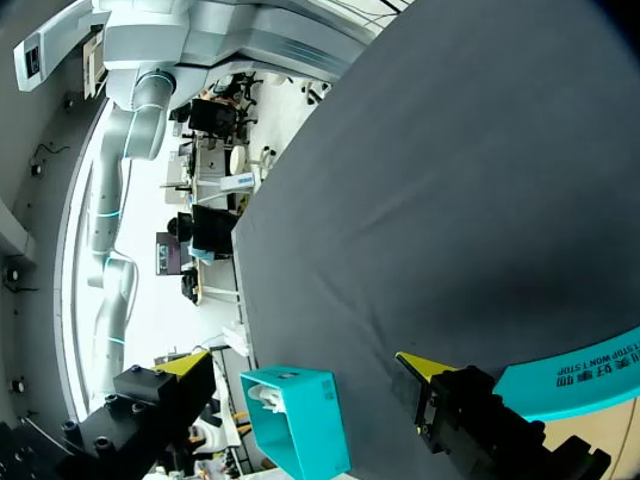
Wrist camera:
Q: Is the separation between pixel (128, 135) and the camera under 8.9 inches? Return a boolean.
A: false
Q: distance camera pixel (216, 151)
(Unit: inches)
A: around 136.5 inches
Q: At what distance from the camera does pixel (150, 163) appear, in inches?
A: around 126.4 inches
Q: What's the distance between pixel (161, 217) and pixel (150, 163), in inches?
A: around 39.8 inches
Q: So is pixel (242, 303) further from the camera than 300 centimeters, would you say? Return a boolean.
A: false
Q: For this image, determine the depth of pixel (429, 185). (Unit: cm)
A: around 36.0 centimeters
